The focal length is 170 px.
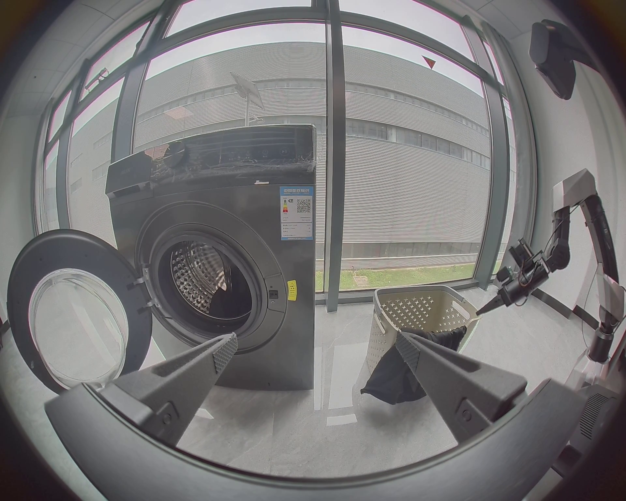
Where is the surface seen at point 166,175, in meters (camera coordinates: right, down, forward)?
(-0.321, -0.163, 0.281)

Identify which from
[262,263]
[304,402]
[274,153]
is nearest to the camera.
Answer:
[274,153]

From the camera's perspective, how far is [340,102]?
0.682 m

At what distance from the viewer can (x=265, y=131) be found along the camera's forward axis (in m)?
0.286

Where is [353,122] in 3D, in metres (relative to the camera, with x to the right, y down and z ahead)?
(0.240, -0.747, 0.837)

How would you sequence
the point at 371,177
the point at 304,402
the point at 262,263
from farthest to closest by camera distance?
the point at 371,177 > the point at 304,402 > the point at 262,263

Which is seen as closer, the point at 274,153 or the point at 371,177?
the point at 274,153

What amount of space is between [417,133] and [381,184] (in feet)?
1.510

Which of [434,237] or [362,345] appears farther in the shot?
[434,237]

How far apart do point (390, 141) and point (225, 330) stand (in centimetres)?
126.0

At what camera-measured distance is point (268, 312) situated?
0.415 m

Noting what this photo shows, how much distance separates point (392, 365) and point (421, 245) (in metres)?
0.992

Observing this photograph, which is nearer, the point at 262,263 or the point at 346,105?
the point at 262,263

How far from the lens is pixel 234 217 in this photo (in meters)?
0.333

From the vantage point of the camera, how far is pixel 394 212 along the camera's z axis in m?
1.029

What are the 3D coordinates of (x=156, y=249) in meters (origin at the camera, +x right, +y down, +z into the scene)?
(-0.406, -0.001, 0.343)

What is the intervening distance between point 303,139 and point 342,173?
561 mm

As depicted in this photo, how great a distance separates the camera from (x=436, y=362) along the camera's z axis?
54 mm

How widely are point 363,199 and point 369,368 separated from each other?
2.978ft

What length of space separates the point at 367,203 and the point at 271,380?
40.42 inches

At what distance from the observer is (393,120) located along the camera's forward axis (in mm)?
830

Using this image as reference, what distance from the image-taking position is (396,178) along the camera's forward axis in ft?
3.153

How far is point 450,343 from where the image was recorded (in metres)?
0.399
